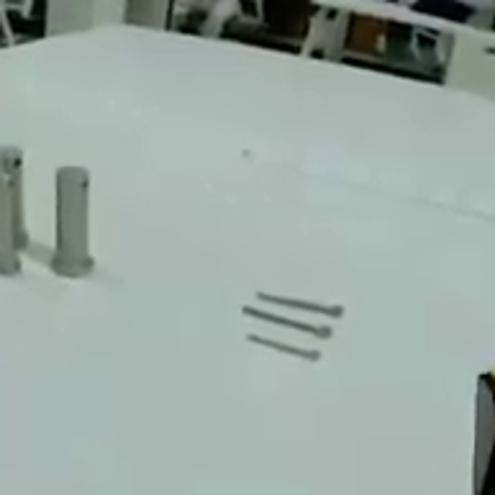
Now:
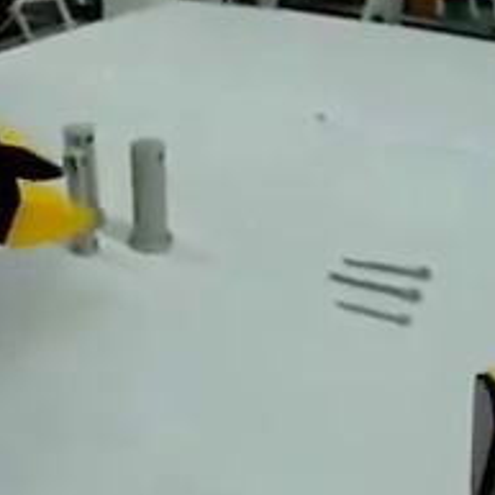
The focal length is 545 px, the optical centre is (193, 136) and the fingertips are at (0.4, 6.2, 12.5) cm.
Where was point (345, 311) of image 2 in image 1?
[256, 344]
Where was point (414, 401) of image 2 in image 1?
[320, 431]
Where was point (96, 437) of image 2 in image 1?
[12, 450]
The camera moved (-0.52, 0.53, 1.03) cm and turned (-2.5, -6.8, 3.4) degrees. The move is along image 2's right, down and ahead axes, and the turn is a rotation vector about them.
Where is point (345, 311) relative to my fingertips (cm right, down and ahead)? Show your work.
In image 1: (256, 344)
Lens distortion: too large to triangulate
Depth by eye: about 26.0 cm
Right of the camera: about 7.7 cm
Down from the camera: about 8.9 cm
From the fingertips = (right, down, depth) - fingertips = (7.7, 8.9, 26.0) - (0.4, 6.2, 12.5) = (7.3, 2.7, 13.5) cm
If I closed now, would that point be between the fingertips? no
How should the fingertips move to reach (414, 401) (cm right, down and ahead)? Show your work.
In image 1: (320, 431)
Lens distortion: too large to triangulate
Depth by eye: about 20.1 cm
Right of the camera: about 9.5 cm
Down from the camera: about 11.4 cm
From the fingertips = (right, down, depth) - fingertips = (9.5, 11.4, 20.1) - (0.4, 6.2, 12.5) = (9.1, 5.2, 7.6) cm
If I closed now, would that point be between the fingertips? no
